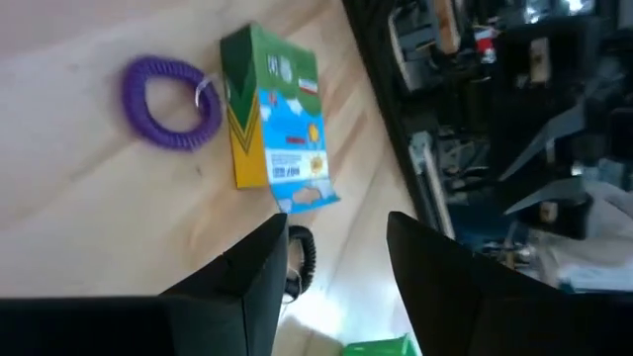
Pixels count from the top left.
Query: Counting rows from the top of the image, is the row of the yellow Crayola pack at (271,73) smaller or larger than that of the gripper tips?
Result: smaller
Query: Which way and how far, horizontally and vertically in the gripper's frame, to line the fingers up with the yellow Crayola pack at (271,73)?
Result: left: 0.038 m, then up: 0.045 m
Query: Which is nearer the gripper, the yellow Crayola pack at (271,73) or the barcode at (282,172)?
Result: barcode
